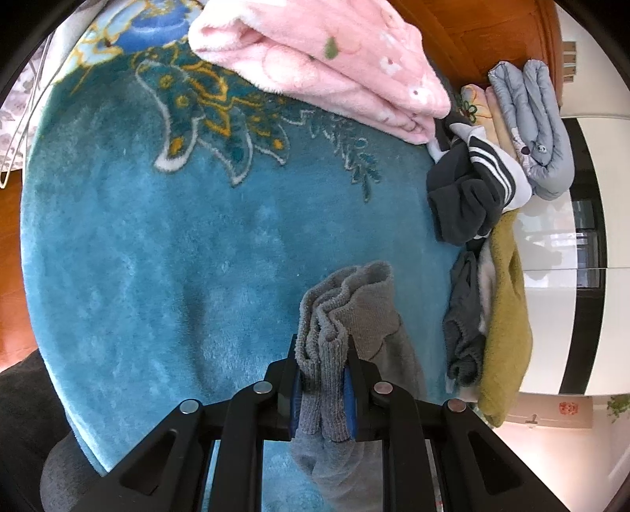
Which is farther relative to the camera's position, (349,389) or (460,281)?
(460,281)

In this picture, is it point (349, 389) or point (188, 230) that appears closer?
point (349, 389)

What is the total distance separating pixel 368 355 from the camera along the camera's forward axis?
0.450 feet

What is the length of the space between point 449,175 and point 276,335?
32.8 cm

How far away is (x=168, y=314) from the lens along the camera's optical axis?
99 millimetres

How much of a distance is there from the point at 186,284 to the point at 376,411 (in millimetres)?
101

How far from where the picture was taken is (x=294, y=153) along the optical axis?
0.154 meters

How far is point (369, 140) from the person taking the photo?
0.725 feet

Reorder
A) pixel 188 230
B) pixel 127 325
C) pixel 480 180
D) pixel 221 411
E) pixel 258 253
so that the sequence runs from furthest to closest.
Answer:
1. pixel 480 180
2. pixel 258 253
3. pixel 188 230
4. pixel 127 325
5. pixel 221 411

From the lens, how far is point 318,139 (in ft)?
0.558

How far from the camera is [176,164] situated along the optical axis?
10.1 centimetres

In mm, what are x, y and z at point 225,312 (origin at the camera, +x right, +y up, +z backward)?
(-50, -21, -122)

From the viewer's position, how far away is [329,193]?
0.578ft

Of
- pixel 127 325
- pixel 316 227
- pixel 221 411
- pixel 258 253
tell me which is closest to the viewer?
pixel 221 411

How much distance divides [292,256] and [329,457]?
119mm

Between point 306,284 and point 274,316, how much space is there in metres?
0.031

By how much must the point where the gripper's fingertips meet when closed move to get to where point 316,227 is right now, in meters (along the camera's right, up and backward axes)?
(-0.002, 0.067, -0.036)

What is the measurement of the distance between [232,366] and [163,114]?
14.8 cm

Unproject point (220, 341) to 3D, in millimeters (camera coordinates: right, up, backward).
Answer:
(-53, -36, -119)

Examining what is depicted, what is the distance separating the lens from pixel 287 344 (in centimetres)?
14.8

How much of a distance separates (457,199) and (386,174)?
0.127m

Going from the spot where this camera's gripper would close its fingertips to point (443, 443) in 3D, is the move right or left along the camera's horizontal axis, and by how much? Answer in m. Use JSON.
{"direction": "right", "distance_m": 0.038}

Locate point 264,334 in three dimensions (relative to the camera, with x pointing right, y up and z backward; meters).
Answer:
(-0.032, -0.036, -0.137)

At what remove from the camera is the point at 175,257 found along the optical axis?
0.103 m

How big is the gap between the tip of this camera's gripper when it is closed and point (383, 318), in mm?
44

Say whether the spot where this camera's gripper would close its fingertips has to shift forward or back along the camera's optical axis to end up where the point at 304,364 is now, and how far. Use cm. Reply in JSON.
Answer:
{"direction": "back", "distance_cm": 3.7}

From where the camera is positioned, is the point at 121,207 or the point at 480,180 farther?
the point at 480,180
